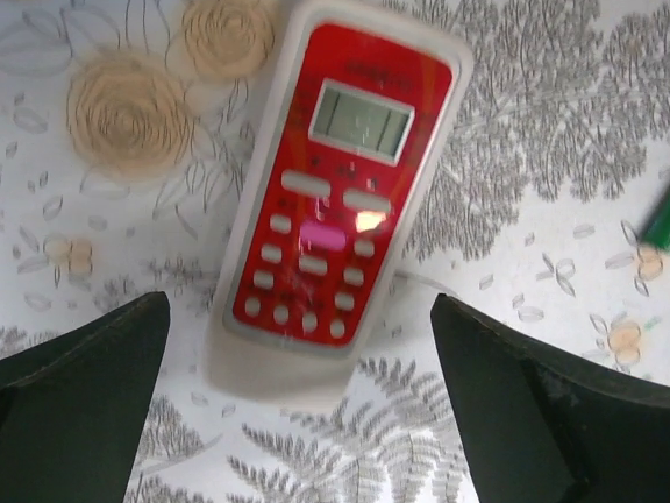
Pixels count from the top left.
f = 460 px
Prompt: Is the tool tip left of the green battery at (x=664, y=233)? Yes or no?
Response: Yes.

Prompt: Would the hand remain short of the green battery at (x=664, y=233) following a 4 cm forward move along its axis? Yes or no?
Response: No.

